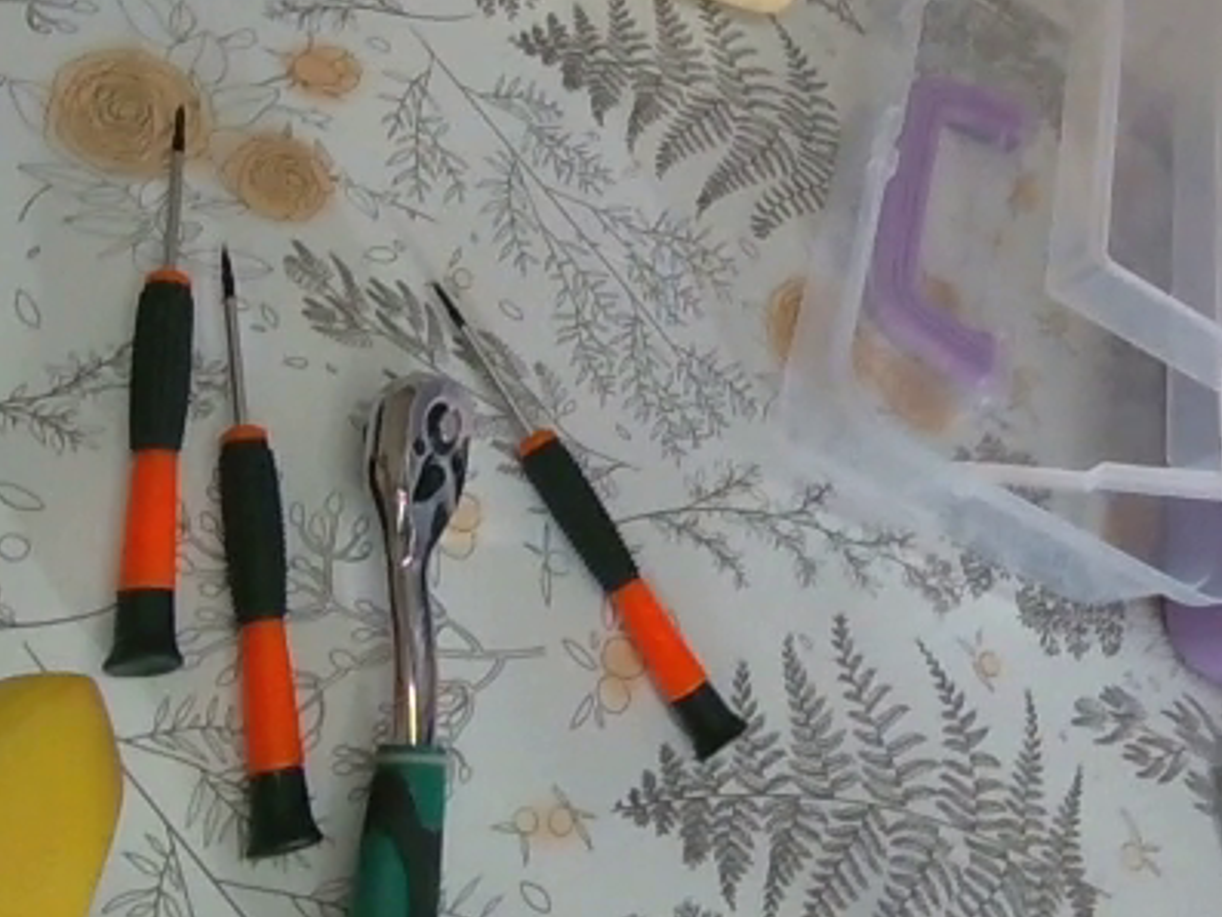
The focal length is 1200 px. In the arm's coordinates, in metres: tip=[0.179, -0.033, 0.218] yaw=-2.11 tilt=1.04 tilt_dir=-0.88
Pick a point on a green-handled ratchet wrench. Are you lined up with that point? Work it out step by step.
Green-handled ratchet wrench: pixel (407, 690)
Spot straight below the gripper: (230, 861)
Error right in the picture: about 0.031 m
Error up in the picture: about 0.036 m
Picture right, in the arm's axes = (cos(yaw), sin(yaw)) = (cos(-2.11), sin(-2.11)) = (-0.513, -0.858)
Picture up, in the arm's axes = (-sin(yaw), cos(yaw)) = (0.858, -0.513)
Move = error right * picture right + error up * picture up = 0.031 * (-0.513, -0.858) + 0.036 * (0.858, -0.513) = (0.015, -0.045) m
Goal = tip + move = (0.179, -0.033) + (0.015, -0.045) = (0.194, -0.078) m
Distance to move = sqrt(0.015^2 + (-0.045)^2) = 0.047 m
Lined up (within 0.02 m)? 0.047 >= 0.02, so no
